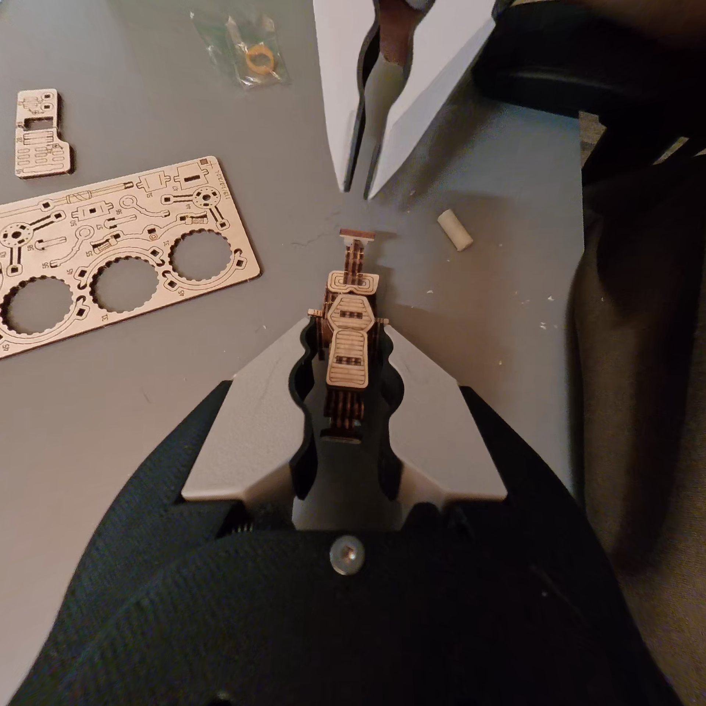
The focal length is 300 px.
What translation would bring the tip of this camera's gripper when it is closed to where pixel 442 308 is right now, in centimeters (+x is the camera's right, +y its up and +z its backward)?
(5.2, 1.2, -2.1)

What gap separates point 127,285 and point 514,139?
0.274 metres

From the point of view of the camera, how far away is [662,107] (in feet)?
0.649

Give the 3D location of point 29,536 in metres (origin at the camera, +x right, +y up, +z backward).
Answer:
(-0.137, -0.078, -0.126)

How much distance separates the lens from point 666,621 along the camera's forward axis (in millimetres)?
101

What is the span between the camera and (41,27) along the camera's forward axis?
0.676ft

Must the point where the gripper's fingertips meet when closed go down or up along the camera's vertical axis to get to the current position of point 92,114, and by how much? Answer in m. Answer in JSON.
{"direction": "up", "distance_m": 0.138}

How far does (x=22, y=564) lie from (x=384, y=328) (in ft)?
0.589

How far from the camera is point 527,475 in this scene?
68 millimetres

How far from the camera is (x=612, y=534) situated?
0.124m

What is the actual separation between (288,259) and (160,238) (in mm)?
72

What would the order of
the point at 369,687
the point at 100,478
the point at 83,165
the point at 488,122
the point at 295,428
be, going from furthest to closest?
the point at 488,122
the point at 83,165
the point at 100,478
the point at 295,428
the point at 369,687

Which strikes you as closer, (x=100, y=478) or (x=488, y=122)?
(x=100, y=478)

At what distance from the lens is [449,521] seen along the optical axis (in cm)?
6.5

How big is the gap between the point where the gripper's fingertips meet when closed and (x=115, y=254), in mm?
137

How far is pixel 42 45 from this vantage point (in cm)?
20.2

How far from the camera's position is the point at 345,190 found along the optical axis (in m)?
0.120

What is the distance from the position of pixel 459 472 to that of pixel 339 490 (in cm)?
8.9

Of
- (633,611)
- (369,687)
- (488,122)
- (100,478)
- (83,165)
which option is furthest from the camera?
(488,122)

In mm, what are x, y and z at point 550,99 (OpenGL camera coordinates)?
(138, 177, -207)

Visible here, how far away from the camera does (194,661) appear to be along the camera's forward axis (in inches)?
1.56

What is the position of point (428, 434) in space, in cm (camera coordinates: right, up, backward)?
(2.0, -2.1, -7.7)

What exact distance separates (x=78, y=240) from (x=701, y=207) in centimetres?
33.2

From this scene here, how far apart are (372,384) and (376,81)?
22.8 cm

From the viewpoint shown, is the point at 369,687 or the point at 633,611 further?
the point at 633,611

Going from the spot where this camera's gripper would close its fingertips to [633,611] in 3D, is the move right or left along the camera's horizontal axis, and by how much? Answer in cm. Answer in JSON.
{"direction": "right", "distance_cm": 10.5}

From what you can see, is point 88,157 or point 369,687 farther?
point 88,157
